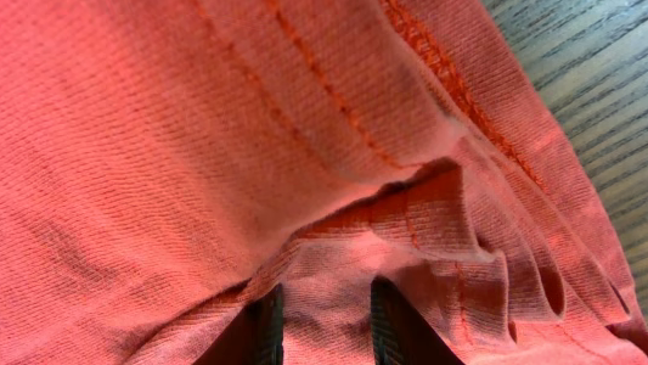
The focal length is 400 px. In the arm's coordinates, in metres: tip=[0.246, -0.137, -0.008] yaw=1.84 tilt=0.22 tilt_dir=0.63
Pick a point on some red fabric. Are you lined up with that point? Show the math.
Red fabric: at (251, 118)
Spot straight below the gripper: (334, 299)
Offset right in the image ≈ -0.013 m
Offset up in the image ≈ 0.053 m
Image right, in the arm's axes = (cos(yaw), sin(yaw)) = (cos(1.84), sin(1.84)) = (-0.266, 0.964)
Image up, in the arm's axes = (-sin(yaw), cos(yaw)) = (-0.964, -0.266)
Move = offset right · image right + offset up · image up = -0.013 · (-0.266, 0.964) + 0.053 · (-0.964, -0.266) = (-0.048, -0.027) m
Target = tip + move = (0.246, -0.137) + (-0.048, -0.027) = (0.198, -0.164) m
Distance to move = √((-0.048)² + (-0.027)²) = 0.055 m
Lined up (within 0.02 m)? 0.055 ≥ 0.02, so no
